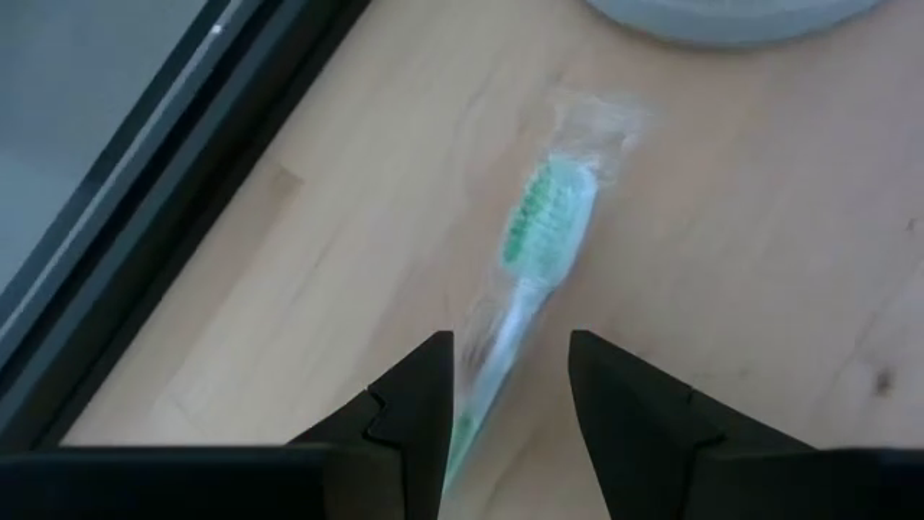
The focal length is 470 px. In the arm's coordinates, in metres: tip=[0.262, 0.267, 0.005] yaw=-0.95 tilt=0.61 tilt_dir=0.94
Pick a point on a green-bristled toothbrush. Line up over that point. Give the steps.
Green-bristled toothbrush: at (537, 246)
Spot straight below the gripper: (513, 348)
Error right in the image ≈ 0.008 m
Error up in the image ≈ 0.025 m
Image right, in the arm's axes = (cos(yaw), sin(yaw)) = (cos(-0.95), sin(-0.95)) = (0.582, -0.813)
Image up, in the arm's axes = (-sin(yaw), cos(yaw)) = (0.813, 0.582)
Move = error right * image right + error up * image up = 0.008 * (0.582, -0.813) + 0.025 * (0.813, 0.582) = (0.025, 0.008) m
Target = tip + move = (0.262, 0.267) + (0.025, 0.008) = (0.287, 0.275) m
Length of the move = sqrt(0.025^2 + 0.008^2) = 0.026 m
Lined up before moving (within 0.02 m)? 0.026 >= 0.02, so no
